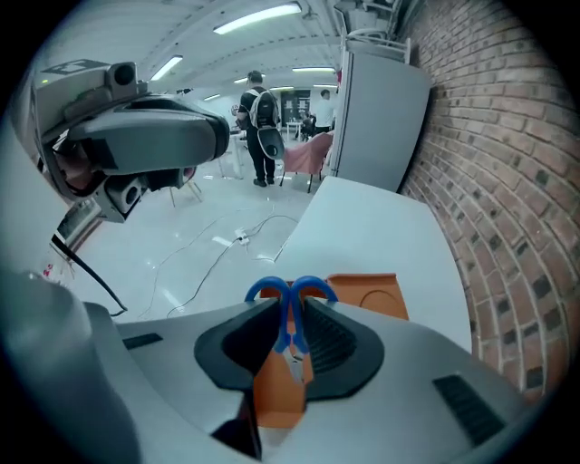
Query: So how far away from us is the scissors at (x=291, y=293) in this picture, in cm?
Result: 10.6
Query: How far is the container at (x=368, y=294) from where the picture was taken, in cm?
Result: 21.3
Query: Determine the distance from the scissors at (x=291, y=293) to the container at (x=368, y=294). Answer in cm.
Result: 18.4
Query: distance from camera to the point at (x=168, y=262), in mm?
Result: 1076
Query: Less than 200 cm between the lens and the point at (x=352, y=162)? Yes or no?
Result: Yes.
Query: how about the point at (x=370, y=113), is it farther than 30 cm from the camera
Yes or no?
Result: Yes.
